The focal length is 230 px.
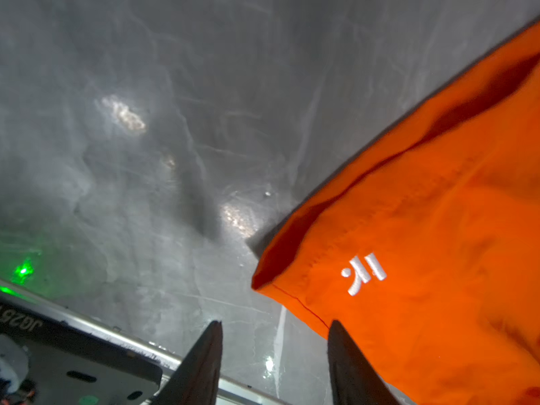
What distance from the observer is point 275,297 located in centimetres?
12.9

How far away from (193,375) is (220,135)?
7.8 cm

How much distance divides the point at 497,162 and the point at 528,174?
0.92 inches

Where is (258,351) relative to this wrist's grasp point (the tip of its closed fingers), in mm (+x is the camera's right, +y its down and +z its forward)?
(-10, 52, 74)

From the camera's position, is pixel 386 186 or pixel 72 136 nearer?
pixel 72 136

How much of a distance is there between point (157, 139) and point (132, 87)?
1.8 centimetres

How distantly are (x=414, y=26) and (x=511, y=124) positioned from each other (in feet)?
0.23

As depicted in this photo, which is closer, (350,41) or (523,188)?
(350,41)

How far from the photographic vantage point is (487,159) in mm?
115

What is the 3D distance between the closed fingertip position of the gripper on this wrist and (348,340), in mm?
31

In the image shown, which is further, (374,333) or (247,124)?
(374,333)

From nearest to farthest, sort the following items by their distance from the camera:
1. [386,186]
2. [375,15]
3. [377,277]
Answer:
[375,15]
[386,186]
[377,277]

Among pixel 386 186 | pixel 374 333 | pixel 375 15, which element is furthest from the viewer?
pixel 374 333

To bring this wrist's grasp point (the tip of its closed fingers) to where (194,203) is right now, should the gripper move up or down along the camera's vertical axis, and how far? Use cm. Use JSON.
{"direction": "up", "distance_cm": 5.1}

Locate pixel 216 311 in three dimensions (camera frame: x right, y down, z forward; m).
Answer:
(-0.033, 0.063, 0.141)

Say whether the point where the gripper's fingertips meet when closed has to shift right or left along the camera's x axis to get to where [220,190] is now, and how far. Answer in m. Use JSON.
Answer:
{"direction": "left", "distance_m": 0.025}

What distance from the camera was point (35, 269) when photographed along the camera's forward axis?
0.352ft

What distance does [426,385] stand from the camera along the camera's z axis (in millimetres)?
198

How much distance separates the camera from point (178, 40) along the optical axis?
3.07 inches

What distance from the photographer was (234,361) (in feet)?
0.55

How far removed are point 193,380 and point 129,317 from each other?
0.09 meters

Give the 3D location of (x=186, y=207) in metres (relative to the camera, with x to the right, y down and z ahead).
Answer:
(-0.039, 0.002, 0.106)

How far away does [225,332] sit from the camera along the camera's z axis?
15.2 cm

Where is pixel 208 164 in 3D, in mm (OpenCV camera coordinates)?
(-26, -15, 99)

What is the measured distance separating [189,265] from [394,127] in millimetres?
121

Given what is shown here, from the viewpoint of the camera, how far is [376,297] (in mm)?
150

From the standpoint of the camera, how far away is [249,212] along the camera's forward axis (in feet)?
0.37
